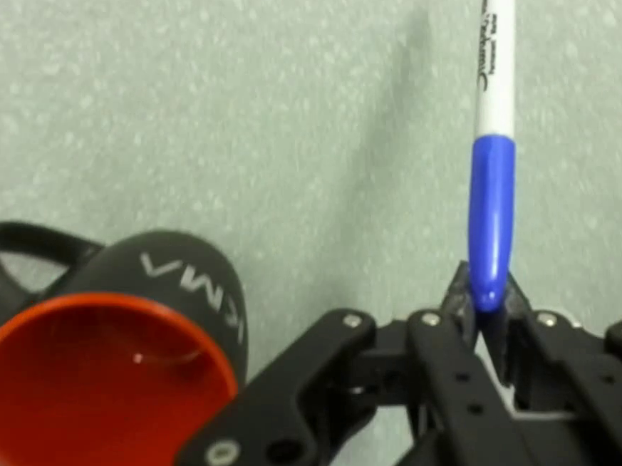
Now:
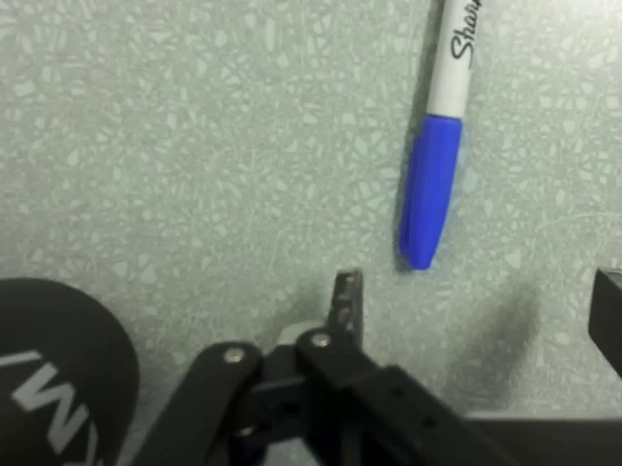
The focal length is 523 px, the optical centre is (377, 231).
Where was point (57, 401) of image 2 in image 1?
[204, 284]
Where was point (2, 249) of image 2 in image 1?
[115, 219]
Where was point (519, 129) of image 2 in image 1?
[438, 6]
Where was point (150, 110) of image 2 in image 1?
[175, 87]
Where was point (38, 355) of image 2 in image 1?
[181, 261]
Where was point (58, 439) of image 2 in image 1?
[214, 304]
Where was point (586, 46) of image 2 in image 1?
out of view
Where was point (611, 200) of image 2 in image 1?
[523, 36]
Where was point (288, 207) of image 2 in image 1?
[295, 123]
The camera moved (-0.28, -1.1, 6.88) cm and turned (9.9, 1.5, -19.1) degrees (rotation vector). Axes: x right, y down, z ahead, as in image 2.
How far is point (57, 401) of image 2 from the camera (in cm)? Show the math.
In image 1: (204, 284)
Lens distortion: small
Without the rotation = (204, 284) rotated by (-9.9, -1.5, 19.1) degrees = (161, 312)
Disparity in x = 161 − 57 = 104 px
Pixels from centre = 161 − 377 = -216 px
Depth = (focal length × move right − pixels from centre × move ahead) ÷ disparity = (523 × (-0.28) − (-216) × 6.88) ÷ 104 = (-146.44 − (-1486.08)) ÷ 104 = 1339.64 ÷ 104 = 12.9 cm
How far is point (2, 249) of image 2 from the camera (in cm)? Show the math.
In image 1: (115, 219)
Lens distortion: small
Without the rotation = (115, 219) rotated by (-9.9, -1.5, 19.1) degrees = (102, 220)
Disparity in x = 102 − 2 = 100 px
Pixels from centre = 102 − 377 = -275 px
Depth = (focal length × move right − pixels from centre × move ahead) ÷ disparity = (523 × (-0.28) − (-275) × 6.88) ÷ 100 = (-146.44 − (-1892)) ÷ 100 = 1745.56 ÷ 100 = 17.5 cm
